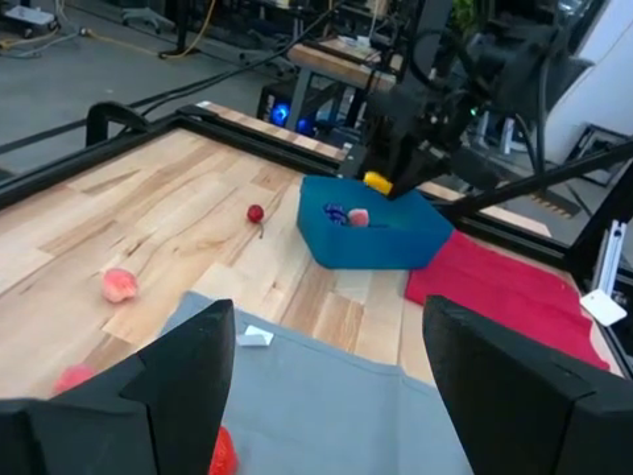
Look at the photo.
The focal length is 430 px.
depth from camera for the spot at (161,24)
(in cm) Leave out the unit. -> 457.7
how far away is the spot at (631,356) from the camera in this shot
(in cm) Leave out the unit. -> 76.1
distance from camera to the spot at (329,279) (cm)? Leave out the unit. -> 51.8
How much further from the lens than the spot at (120,223) is the spot at (226,116) (cm)? Leave out the unit. -> 38.2
Figure out whether the spot at (514,425) or the spot at (191,126) is nearer the camera. -> spot at (514,425)
